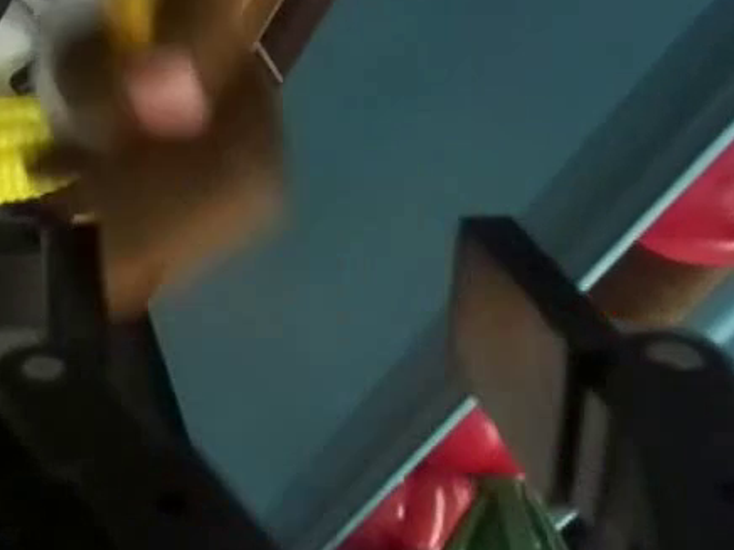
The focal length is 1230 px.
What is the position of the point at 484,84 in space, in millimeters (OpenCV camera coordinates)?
(27, -46, 305)

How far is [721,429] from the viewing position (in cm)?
10.9

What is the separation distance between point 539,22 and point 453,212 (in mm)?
52

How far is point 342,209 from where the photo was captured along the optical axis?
350 mm

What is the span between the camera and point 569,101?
284 mm

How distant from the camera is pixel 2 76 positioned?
13.54 inches

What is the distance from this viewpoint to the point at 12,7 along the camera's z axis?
0.323m

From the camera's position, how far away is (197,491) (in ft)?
0.316

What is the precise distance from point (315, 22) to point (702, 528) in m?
0.297

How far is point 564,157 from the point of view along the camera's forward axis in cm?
28.5

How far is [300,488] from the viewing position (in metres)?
0.361

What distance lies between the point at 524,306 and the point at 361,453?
0.204 metres

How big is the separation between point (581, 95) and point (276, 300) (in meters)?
0.127

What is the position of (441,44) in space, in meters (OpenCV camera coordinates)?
(0.018, -0.058, 0.317)

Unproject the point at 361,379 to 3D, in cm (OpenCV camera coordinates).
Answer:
(-0.3, 2.8, 34.4)

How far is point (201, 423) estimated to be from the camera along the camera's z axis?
408mm
